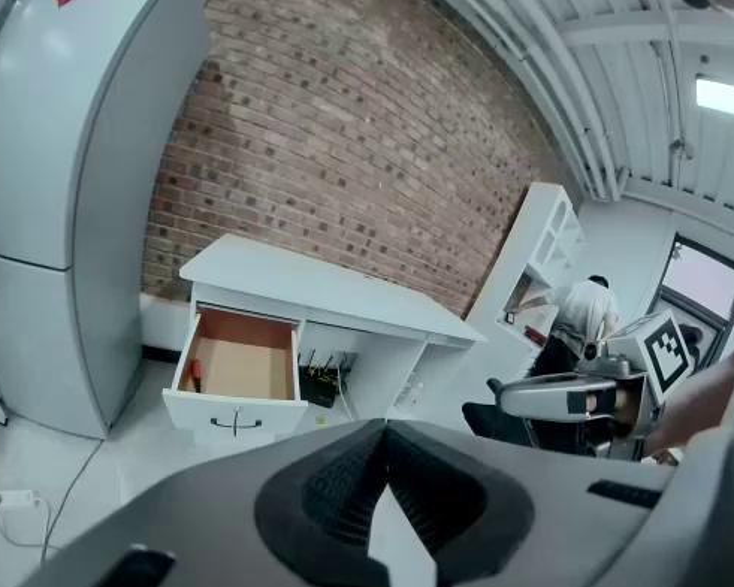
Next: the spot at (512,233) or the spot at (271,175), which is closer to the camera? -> spot at (271,175)
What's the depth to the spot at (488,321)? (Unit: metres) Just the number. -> 1.57
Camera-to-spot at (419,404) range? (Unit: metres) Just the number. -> 1.21
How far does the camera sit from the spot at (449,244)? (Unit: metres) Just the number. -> 1.46
